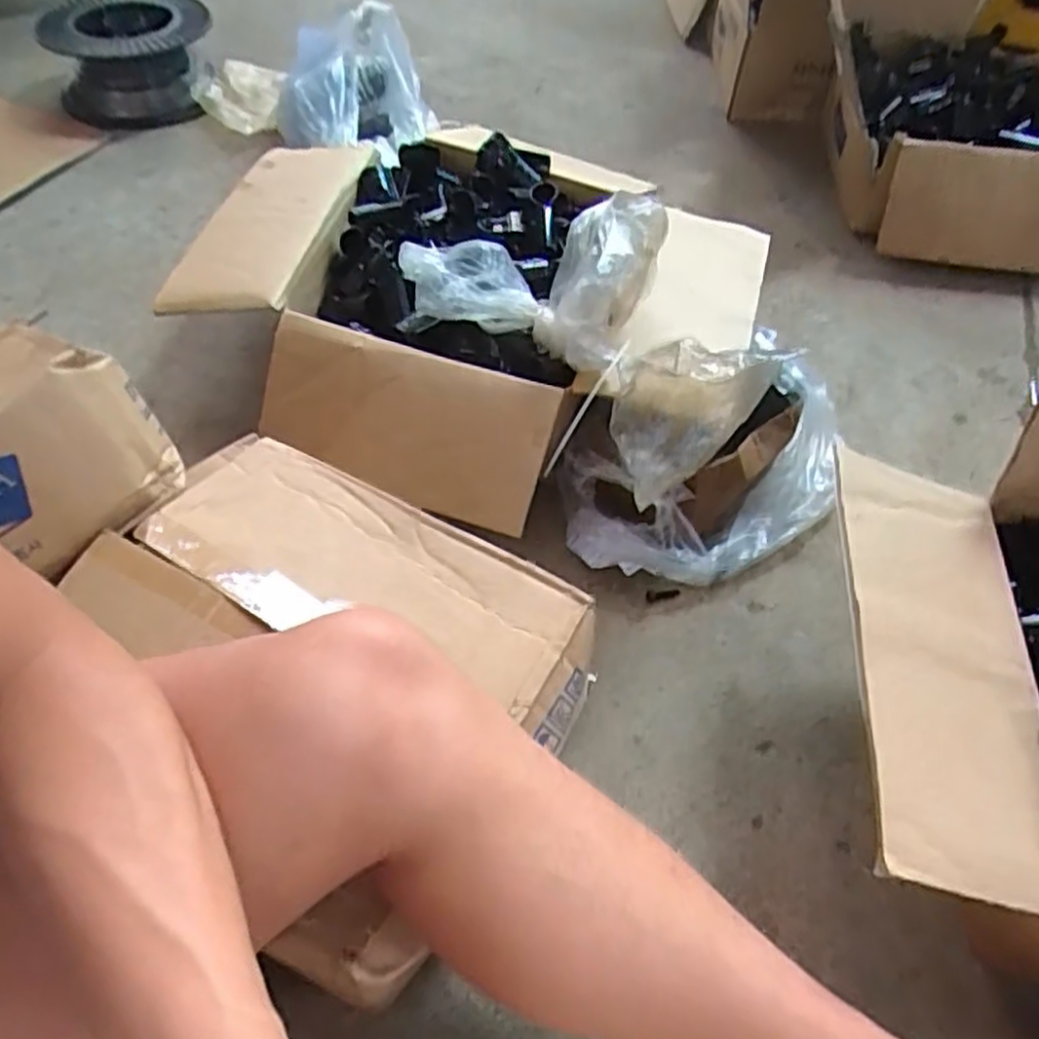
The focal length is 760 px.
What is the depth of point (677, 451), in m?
0.578
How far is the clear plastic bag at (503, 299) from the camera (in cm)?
66.5
